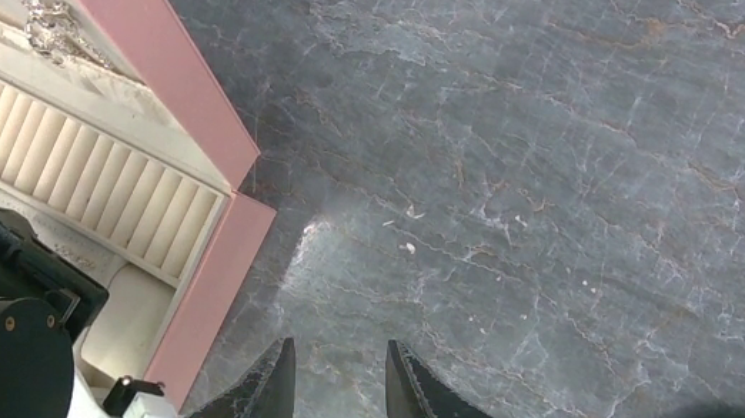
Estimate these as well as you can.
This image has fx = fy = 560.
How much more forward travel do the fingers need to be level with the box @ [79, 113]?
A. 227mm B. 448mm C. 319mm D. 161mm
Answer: A
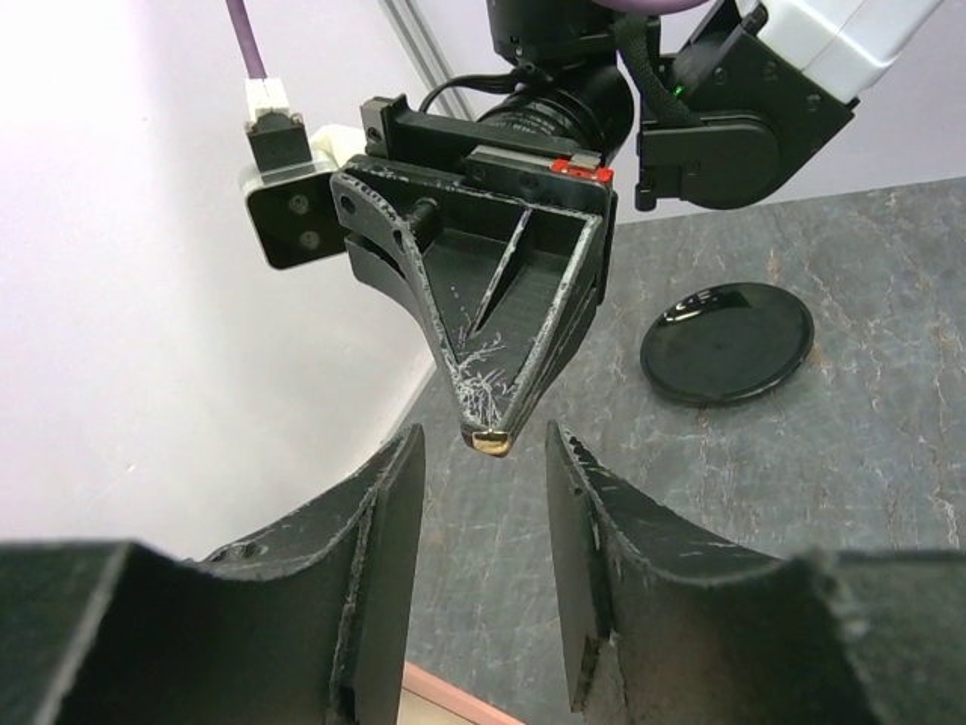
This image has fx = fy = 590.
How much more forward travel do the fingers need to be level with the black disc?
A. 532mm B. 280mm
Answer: B
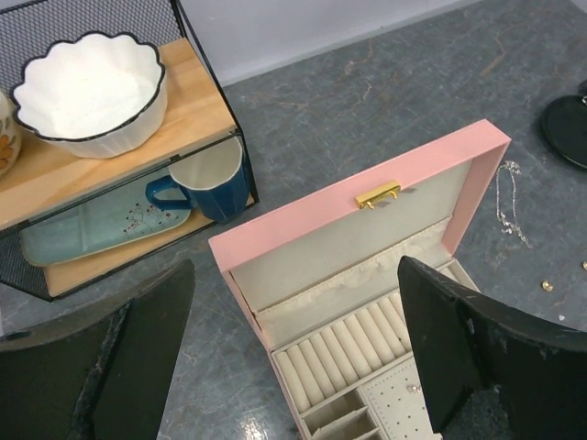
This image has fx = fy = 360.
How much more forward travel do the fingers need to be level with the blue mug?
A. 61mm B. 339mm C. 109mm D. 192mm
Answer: D
